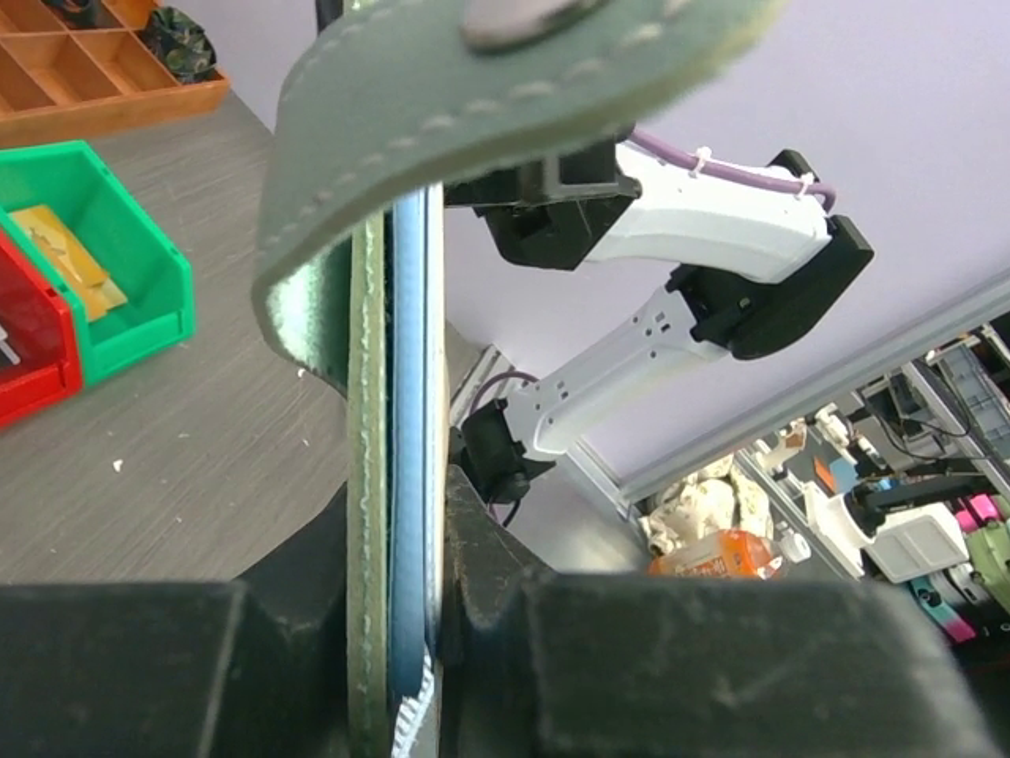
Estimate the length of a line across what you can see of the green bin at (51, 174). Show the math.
Actual span ≈ 18.5 cm
Edge pixels: (27, 147), (155, 352)
Apparent span = √((155 − 27)² + (352 − 147)²) = 242 px
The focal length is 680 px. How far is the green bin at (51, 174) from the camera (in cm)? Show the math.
Depth = focal length × actual span / apparent span = 680 × 18.5 / 242 = 52.0 cm
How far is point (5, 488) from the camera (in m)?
0.462
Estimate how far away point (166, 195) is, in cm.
71.9
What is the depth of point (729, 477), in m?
1.033
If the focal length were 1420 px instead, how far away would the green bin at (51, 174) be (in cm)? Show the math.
Depth = focal length × actual span / apparent span = 1420 × 18.5 / 242 = 108.6 cm
